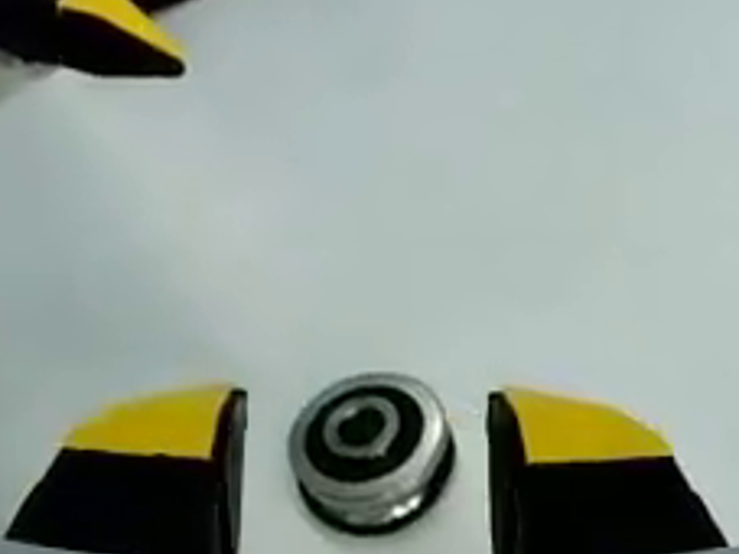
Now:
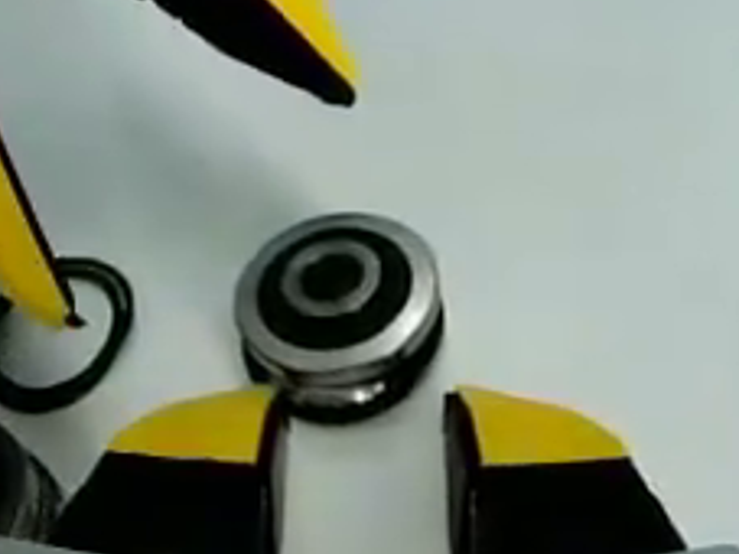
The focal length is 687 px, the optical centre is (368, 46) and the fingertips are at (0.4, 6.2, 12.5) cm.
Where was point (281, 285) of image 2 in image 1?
[322, 436]
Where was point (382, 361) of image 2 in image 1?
[409, 486]
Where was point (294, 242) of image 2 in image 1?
[329, 401]
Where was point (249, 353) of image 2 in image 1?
[303, 488]
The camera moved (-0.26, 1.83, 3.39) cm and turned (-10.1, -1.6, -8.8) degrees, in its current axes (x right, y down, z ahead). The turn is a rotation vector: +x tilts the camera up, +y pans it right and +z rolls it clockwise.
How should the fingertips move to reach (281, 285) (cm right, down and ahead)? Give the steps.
Match in image 1: (322, 436)
Lens distortion: too large to triangulate
Depth by eye ≈ 13.2 cm
Right of the camera ≈ -1.8 cm
Down from the camera ≈ 4.8 cm
Offset = (right, down, depth) - fingertips = (-1.8, 4.8, 13.2) - (0.4, 6.2, 12.5) = (-2.2, -1.4, 0.7) cm
If I closed now, would that point be between the fingertips? maybe
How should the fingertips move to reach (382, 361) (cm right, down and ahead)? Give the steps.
Match in image 1: (409, 486)
Lens distortion: too large to triangulate
Depth by eye ≈ 11.7 cm
Right of the camera ≈ 0.3 cm
Down from the camera ≈ 5.8 cm
Offset = (right, down, depth) - fingertips = (0.3, 5.8, 11.7) - (0.4, 6.2, 12.5) = (-0.1, -0.4, -0.8) cm
If I closed now, would that point be between the fingertips? yes
